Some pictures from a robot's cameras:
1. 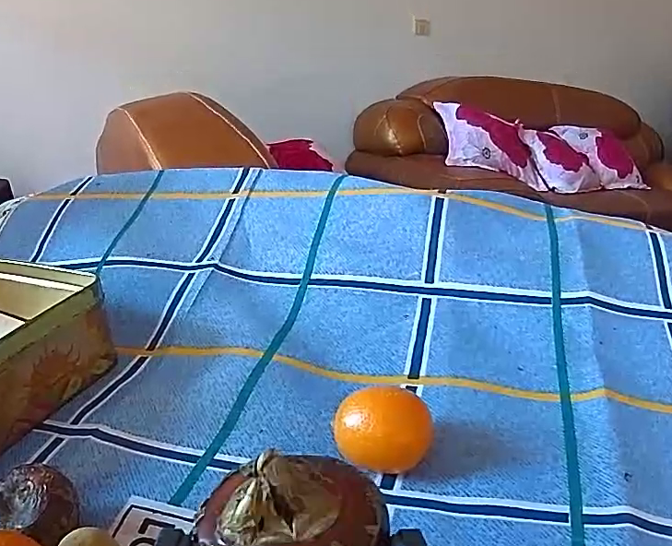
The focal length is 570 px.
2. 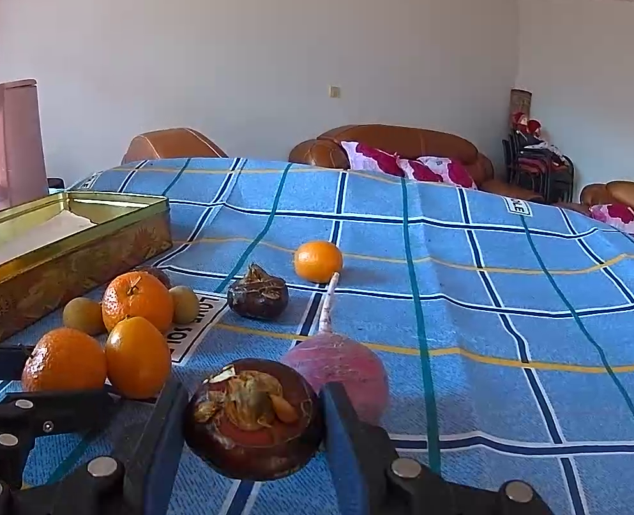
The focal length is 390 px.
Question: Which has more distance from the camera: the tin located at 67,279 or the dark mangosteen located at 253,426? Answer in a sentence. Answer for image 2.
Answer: Of the pair the dark mangosteen located at 253,426 and the tin located at 67,279, the one farther out is the tin.

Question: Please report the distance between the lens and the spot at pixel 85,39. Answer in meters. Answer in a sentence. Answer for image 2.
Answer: The spot at pixel 85,39 appears at a camera distance of 1.927 m.

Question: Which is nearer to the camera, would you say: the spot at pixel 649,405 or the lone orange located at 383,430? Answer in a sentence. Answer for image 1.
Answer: Of the spot at pixel 649,405 and the lone orange located at 383,430, nearest the camera position is the lone orange located at 383,430.

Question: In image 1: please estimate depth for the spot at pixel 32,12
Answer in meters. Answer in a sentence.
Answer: The distance between the lens and the spot at pixel 32,12 is 2.024 m.

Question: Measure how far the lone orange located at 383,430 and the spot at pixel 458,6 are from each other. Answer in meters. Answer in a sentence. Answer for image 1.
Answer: The straight-line distance between the lone orange located at 383,430 and the spot at pixel 458,6 is 3.072 m.

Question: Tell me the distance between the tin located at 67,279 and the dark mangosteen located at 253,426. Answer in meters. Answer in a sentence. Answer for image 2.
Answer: The vector from the tin located at 67,279 to the dark mangosteen located at 253,426 has a length of 0.247 m.

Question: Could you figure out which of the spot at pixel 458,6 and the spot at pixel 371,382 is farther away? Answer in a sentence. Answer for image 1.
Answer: Looking at the spot at pixel 458,6 and the spot at pixel 371,382, the one further back is the spot at pixel 458,6.

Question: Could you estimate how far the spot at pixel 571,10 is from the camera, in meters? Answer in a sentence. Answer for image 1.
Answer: The range from the camera to the spot at pixel 571,10 is 3.045 m.

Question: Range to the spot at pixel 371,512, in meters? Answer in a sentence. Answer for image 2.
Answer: The distance from the camera to the spot at pixel 371,512 is 0.063 m.

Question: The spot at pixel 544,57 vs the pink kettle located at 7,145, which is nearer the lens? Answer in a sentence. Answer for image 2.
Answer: Between the pink kettle located at 7,145 and the spot at pixel 544,57, the nearer to the camera turns out to be the pink kettle located at 7,145.

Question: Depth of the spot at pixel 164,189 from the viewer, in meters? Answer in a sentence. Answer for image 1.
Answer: Relative to the camera, the spot at pixel 164,189 sits at a depth of 0.450 m.

